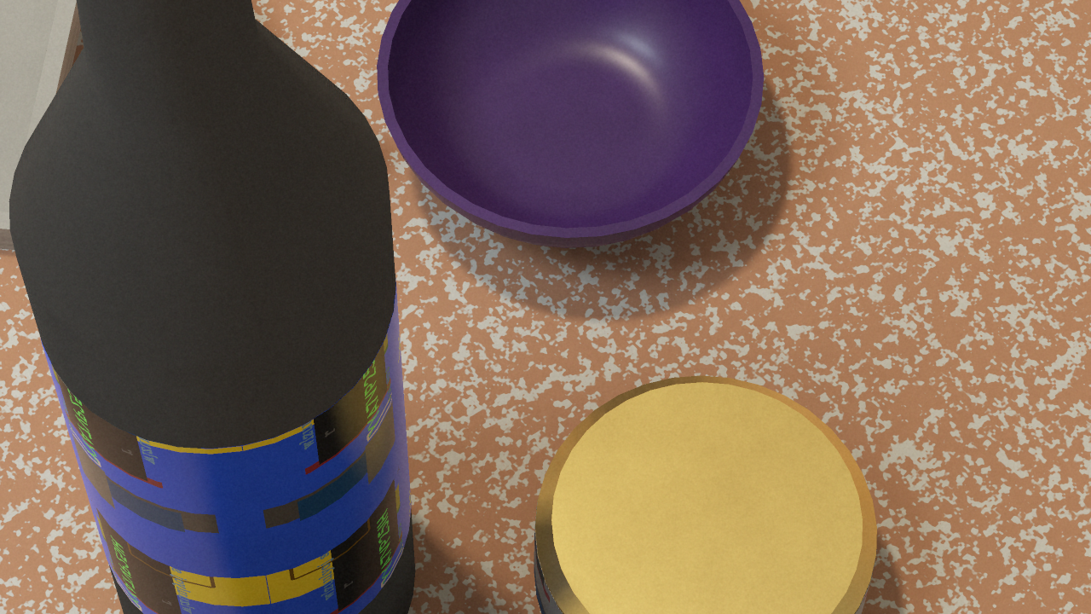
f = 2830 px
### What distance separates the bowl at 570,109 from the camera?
79.4 centimetres

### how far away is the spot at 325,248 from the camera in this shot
54.6 centimetres

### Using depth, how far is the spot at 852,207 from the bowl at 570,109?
8.4 centimetres

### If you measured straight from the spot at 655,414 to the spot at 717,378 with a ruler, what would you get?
2.1 centimetres

